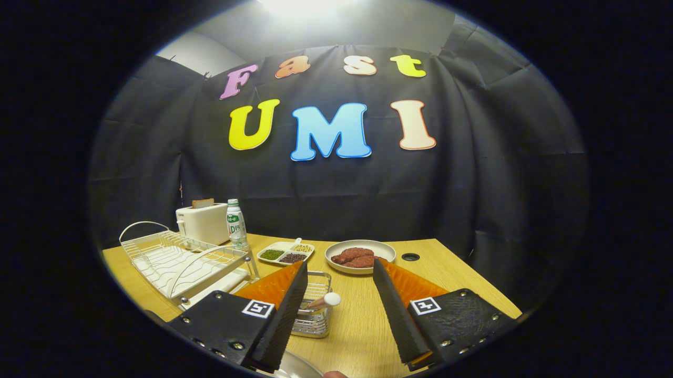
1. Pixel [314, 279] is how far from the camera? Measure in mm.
Looks like 348 millimetres.
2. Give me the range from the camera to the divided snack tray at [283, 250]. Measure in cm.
Close to 49.1 centimetres.
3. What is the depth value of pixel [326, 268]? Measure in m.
0.411 metres.
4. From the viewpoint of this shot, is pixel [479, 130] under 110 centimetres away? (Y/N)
Y
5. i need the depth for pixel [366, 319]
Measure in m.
Depth: 0.203 metres.
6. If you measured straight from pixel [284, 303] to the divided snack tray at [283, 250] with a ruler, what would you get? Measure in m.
About 0.459 metres.
